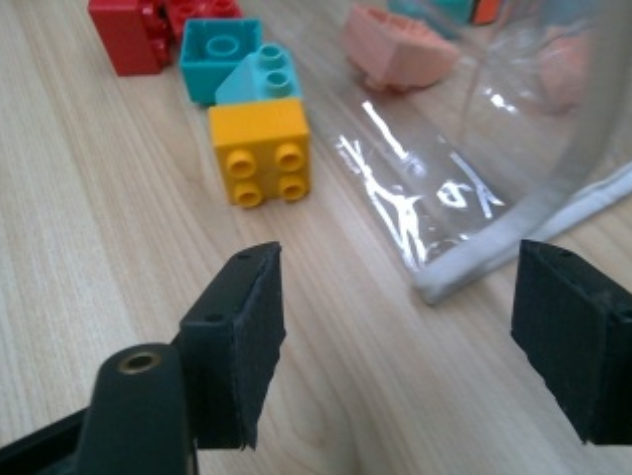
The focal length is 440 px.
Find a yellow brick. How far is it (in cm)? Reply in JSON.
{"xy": [260, 129], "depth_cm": 14.4}
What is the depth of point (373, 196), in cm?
17.4
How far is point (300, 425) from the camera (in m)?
0.13
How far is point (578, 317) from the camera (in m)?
0.08
